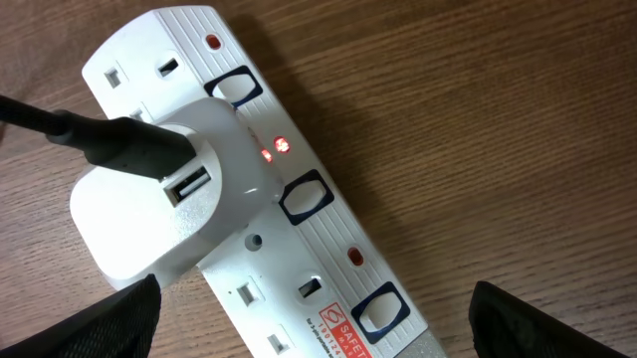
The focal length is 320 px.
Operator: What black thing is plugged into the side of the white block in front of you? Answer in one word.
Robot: Cable
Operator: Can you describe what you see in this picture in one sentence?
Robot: A white power strip with switches and red indicators lies on a brown wood-grain surface, with a white charger plugged into it and a black cable running from the charger.
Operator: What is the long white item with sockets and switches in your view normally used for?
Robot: It is used to supply mains power to several devices from one wall outlet.
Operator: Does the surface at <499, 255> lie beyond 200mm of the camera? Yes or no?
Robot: No.
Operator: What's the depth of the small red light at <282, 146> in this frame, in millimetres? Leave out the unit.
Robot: 134
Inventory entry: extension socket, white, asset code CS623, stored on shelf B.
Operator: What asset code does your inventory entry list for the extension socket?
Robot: CS623
